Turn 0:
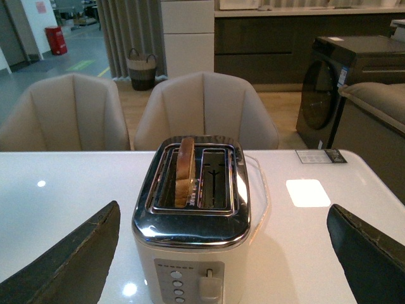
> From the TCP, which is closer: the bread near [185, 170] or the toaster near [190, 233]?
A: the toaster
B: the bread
A
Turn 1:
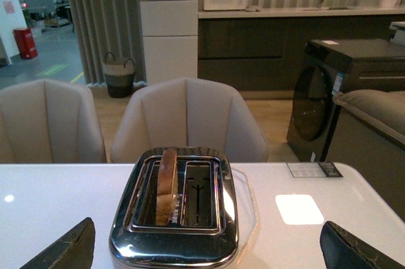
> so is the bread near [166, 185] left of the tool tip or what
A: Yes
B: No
A
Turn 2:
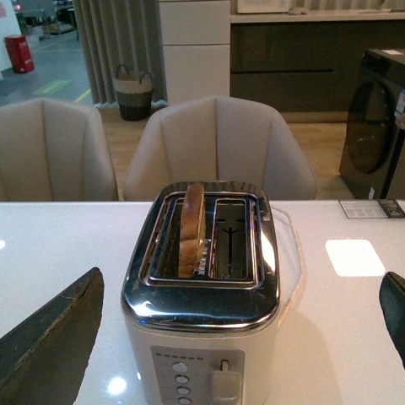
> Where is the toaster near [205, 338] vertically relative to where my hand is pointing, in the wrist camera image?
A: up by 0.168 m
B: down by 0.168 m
B
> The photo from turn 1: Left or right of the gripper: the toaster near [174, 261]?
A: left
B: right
A
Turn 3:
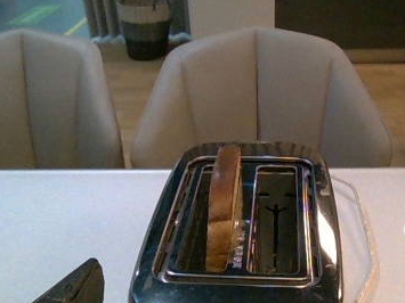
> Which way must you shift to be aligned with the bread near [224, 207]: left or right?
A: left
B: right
A
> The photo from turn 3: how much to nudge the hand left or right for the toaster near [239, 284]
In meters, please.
left by 0.017 m
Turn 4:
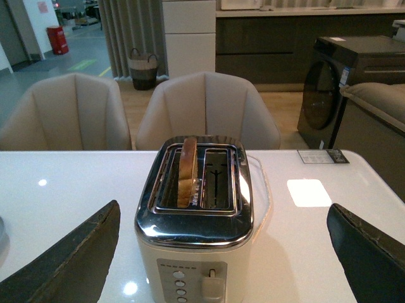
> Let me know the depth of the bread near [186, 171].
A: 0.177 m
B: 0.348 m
B
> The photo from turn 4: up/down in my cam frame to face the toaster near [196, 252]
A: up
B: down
B
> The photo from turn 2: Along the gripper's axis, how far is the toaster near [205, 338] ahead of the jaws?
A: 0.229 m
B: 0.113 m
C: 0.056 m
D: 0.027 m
B
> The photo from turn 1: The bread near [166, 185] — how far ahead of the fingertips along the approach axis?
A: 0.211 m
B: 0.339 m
A
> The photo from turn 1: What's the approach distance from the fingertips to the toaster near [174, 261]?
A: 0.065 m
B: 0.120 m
B
